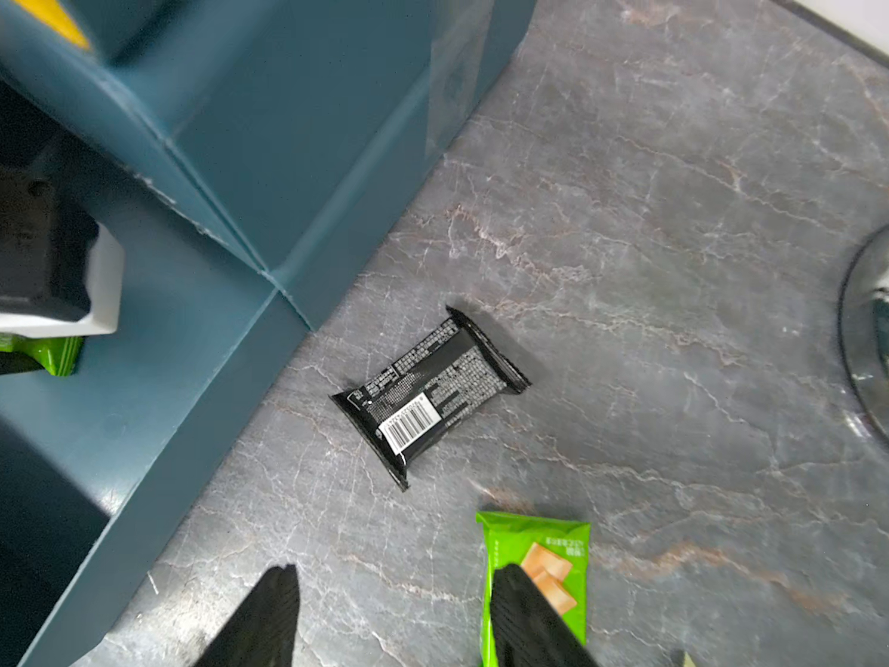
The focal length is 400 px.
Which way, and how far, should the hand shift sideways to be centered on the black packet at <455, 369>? right: 3 centimetres
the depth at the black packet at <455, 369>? about 19 centimetres
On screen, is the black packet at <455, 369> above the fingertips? yes
